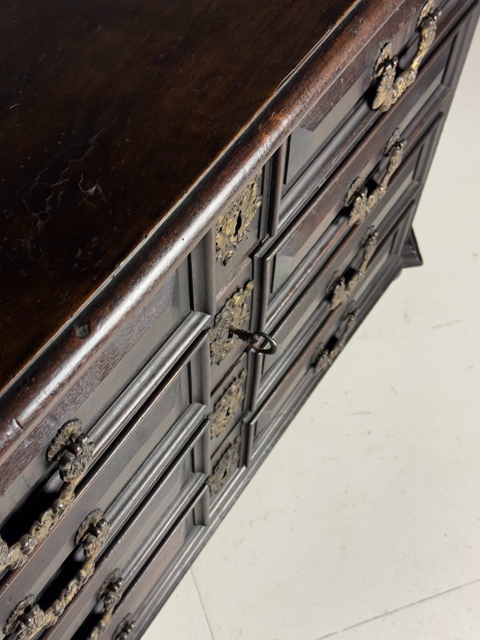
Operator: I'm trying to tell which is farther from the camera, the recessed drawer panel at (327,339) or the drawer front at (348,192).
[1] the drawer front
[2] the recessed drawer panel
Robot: 2
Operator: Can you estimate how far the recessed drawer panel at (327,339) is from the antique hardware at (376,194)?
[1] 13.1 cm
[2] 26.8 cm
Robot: 2
